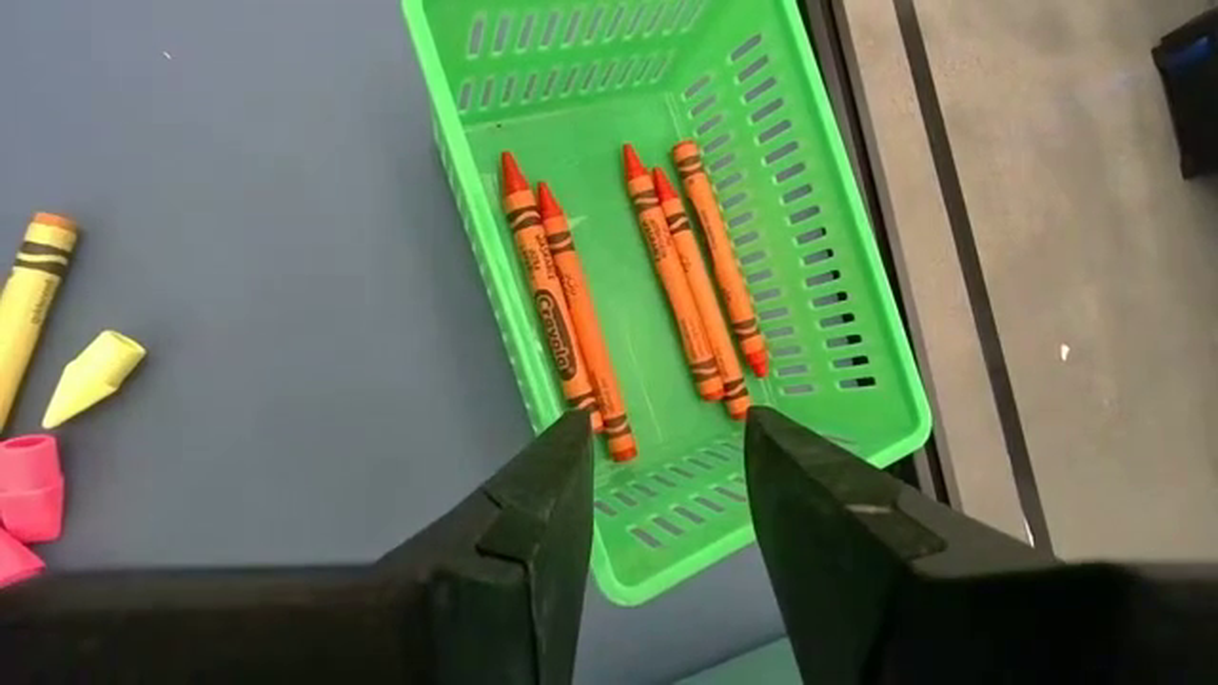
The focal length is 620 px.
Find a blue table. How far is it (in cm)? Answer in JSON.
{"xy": [250, 286], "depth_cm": 16.9}
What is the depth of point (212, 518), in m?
0.159
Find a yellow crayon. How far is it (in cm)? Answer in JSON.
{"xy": [29, 286], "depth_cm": 14.4}
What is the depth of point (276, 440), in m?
0.167
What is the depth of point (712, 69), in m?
0.206
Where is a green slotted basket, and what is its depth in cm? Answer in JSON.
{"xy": [819, 286], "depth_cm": 19.7}
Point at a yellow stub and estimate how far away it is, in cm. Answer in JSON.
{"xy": [94, 373], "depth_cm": 14.6}
